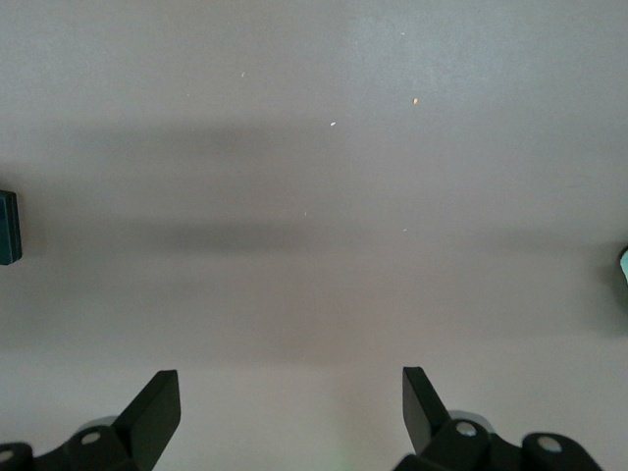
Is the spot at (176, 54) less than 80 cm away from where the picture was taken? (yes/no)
Yes.

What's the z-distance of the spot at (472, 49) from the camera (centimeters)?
34.7

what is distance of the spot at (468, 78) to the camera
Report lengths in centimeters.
35.6

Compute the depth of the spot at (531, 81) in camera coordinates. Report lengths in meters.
0.356

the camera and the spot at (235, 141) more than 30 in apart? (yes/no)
No.

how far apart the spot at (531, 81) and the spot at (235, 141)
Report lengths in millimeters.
290

